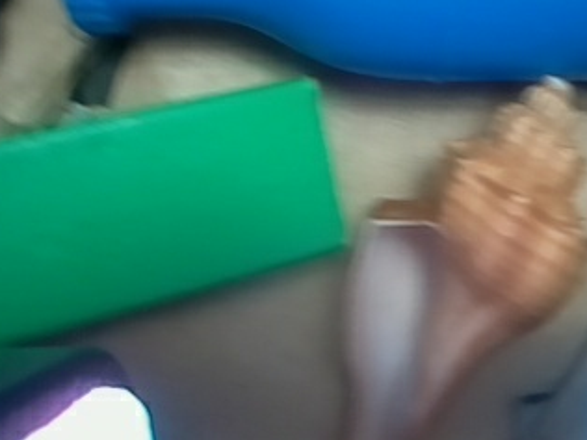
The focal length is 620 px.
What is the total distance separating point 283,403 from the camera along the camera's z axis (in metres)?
0.111

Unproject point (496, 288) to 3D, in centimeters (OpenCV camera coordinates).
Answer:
(2.9, 1.0, 8.7)

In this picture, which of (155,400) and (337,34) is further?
(155,400)

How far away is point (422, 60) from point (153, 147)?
0.042 m

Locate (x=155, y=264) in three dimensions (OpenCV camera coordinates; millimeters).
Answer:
(-20, 7, 93)

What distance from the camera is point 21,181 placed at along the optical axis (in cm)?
8.8

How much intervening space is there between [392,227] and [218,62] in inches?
1.65

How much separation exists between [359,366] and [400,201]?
0.028 meters

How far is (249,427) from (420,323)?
37 millimetres

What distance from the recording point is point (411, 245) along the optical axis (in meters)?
0.095

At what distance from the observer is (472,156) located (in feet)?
0.290

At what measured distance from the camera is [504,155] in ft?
0.284

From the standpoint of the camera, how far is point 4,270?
0.089m

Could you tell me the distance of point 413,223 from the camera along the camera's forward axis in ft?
0.310

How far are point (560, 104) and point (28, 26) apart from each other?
89 mm

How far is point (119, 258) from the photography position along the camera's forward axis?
0.092 m

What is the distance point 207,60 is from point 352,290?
0.153 feet

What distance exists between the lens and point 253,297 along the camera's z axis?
10.9 centimetres

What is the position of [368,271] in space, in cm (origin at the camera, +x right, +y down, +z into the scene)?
(1.2, 0.8, 9.9)
